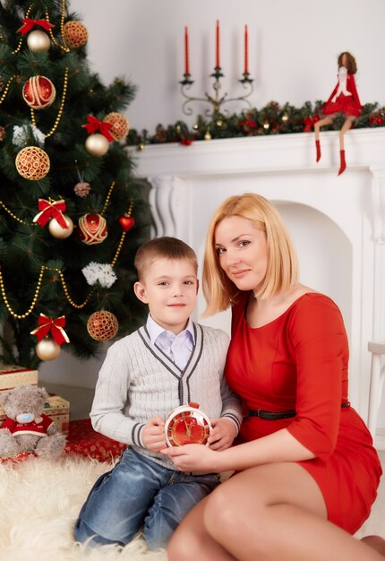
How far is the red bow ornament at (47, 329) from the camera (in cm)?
242.6
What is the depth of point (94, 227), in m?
2.494
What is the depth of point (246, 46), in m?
2.945
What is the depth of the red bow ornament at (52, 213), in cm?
236.1
